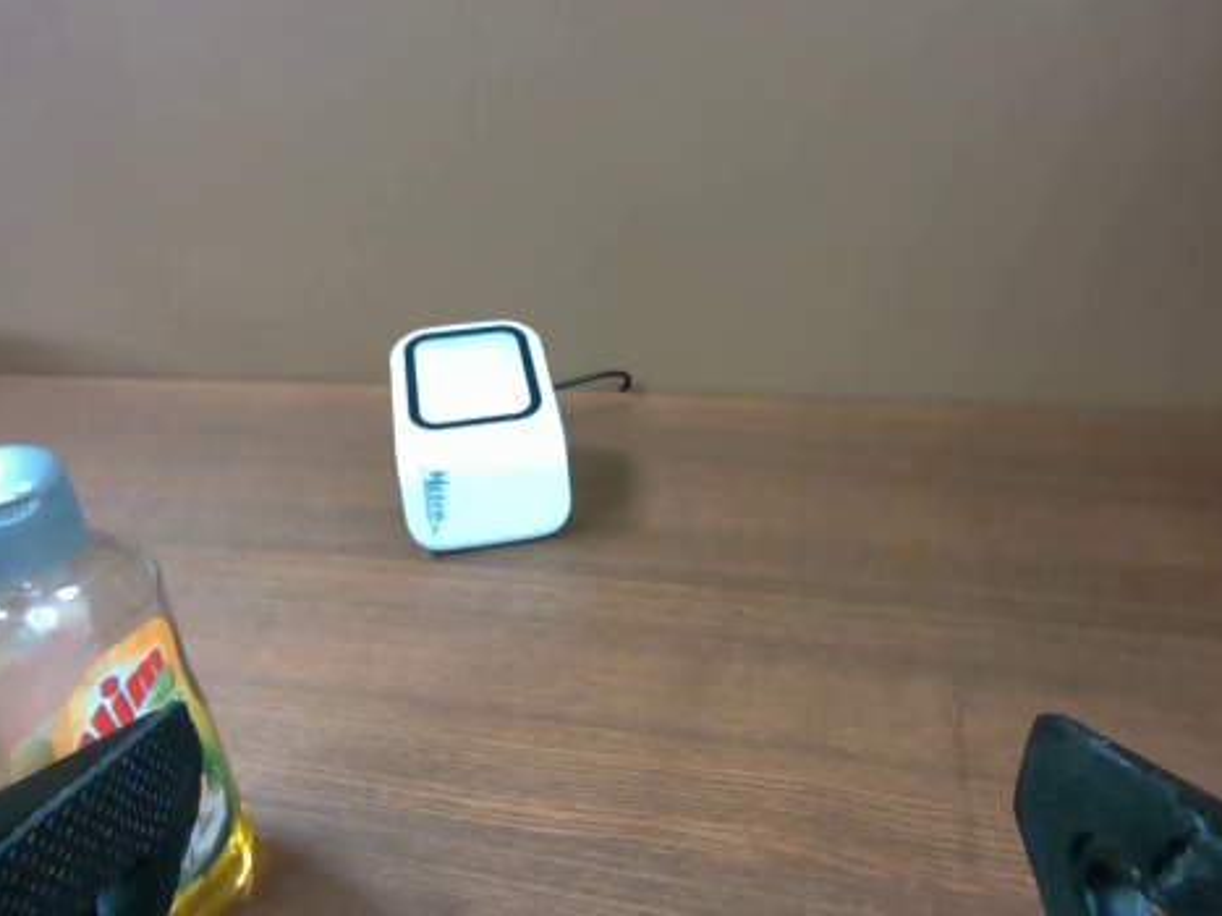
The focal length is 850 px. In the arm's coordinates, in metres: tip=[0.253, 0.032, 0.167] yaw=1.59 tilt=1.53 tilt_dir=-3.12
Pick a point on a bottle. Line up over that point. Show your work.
Bottle: at (61, 658)
Going straight down, the gripper lands: below the picture
Offset right in the picture ≈ -0.141 m
Offset up in the picture ≈ 0.095 m
Picture right, in the arm's axes = (cos(yaw), sin(yaw)) = (cos(1.59), sin(1.59)) = (-0.019, 1.000)
Picture up, in the arm's axes = (-sin(yaw), cos(yaw)) = (-1.000, -0.019)
Move = offset right × picture right + offset up × picture up = -0.141 × (-0.019, 1.000) + 0.095 × (-1.000, -0.019) = (-0.092, -0.143) m
Goal = tip + move = (0.253, 0.032) + (-0.092, -0.143) = (0.161, -0.111) m
Length of the move = √((-0.092)² + (-0.143)²) = 0.170 m
Lined up to begin with (within 0.02 m)? 0.170 ≥ 0.02, so no
